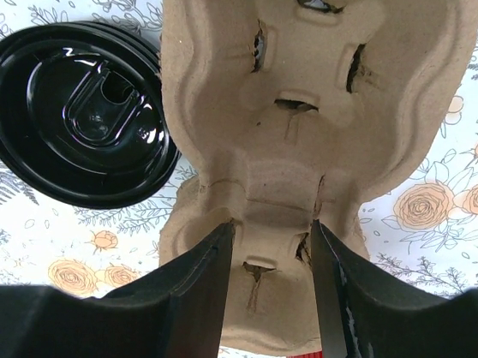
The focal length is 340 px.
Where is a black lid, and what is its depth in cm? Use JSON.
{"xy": [84, 136], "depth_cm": 17.2}
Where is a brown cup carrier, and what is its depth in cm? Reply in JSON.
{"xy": [309, 89], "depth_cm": 16.0}
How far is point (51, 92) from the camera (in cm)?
15.9
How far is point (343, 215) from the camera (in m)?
0.149
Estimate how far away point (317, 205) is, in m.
0.150
